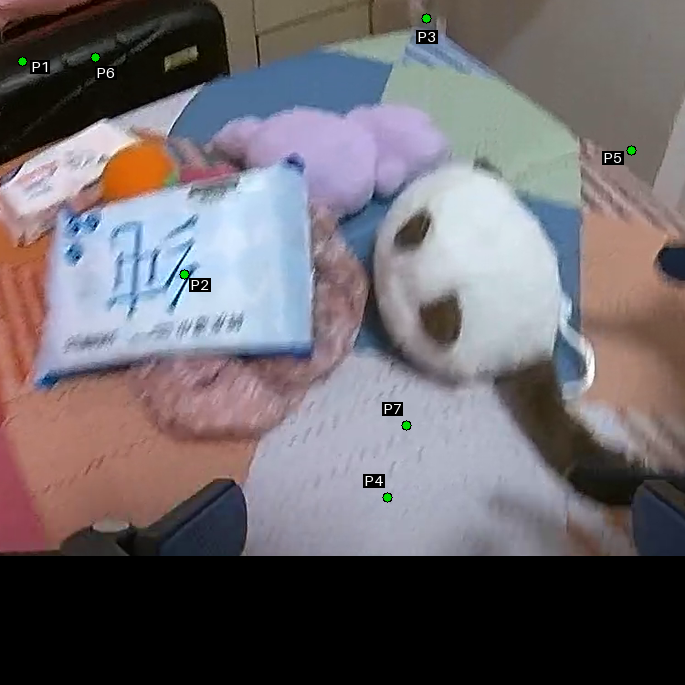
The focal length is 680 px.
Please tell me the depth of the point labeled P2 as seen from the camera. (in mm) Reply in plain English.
Roughly 276 millimeters.

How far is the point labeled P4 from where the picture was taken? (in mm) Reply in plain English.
250 millimeters, roughly.

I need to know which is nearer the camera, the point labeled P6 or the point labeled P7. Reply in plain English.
The point labeled P7 is nearer the lens.

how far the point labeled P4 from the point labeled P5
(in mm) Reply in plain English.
Just about 896 millimeters.

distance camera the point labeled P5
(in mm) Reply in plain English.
The depth is 983 millimeters.

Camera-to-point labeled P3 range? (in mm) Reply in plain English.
About 1213 millimeters.

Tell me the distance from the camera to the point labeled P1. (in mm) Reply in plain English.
The point labeled P1 sits about 768 millimeters away.

